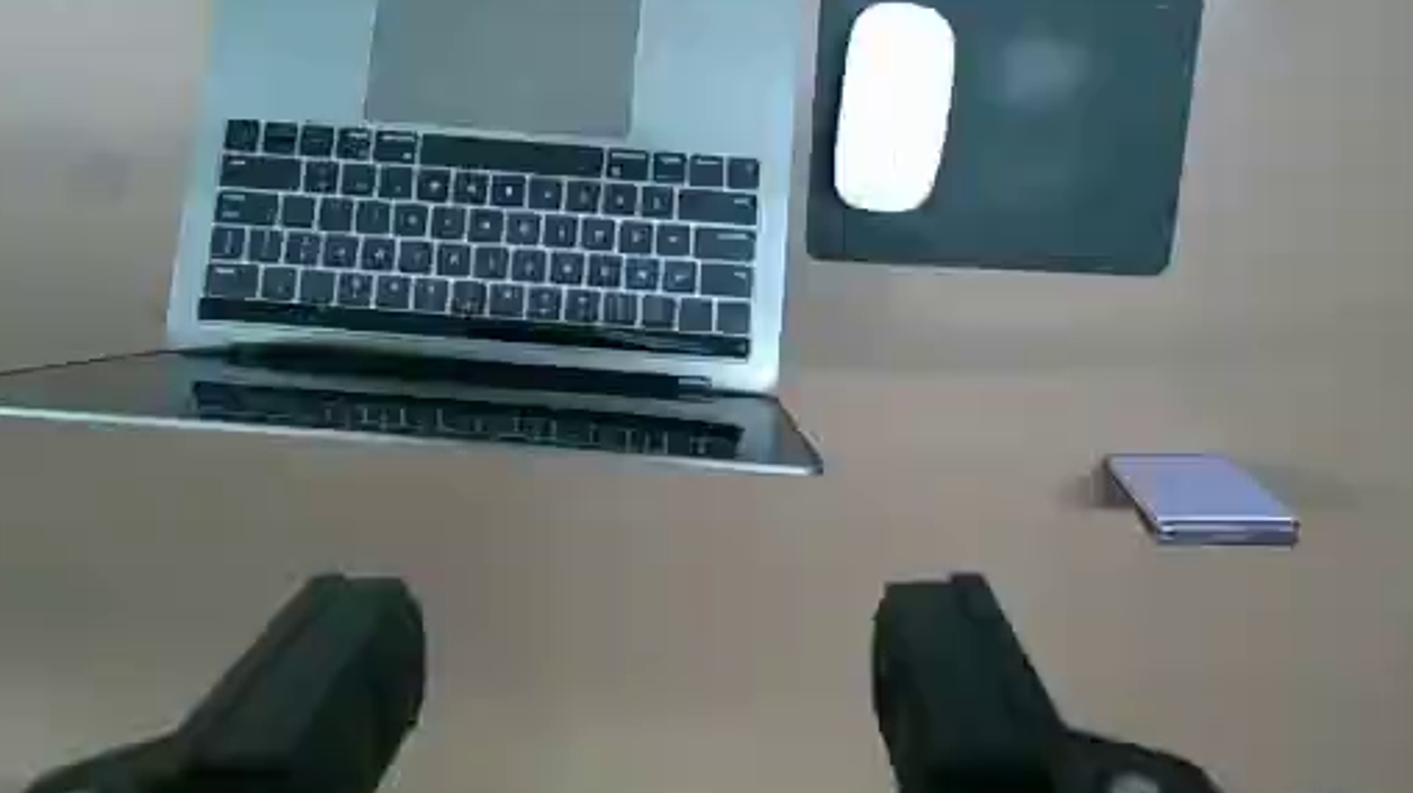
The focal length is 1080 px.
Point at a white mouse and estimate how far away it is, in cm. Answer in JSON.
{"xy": [899, 43], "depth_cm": 57.1}
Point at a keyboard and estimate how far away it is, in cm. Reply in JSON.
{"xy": [399, 232], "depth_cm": 54.0}
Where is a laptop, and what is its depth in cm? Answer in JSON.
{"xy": [485, 212], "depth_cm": 54.3}
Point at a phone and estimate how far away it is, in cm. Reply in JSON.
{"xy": [1191, 496], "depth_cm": 58.1}
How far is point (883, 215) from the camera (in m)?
0.61
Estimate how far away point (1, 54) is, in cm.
60.1
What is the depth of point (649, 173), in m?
0.55
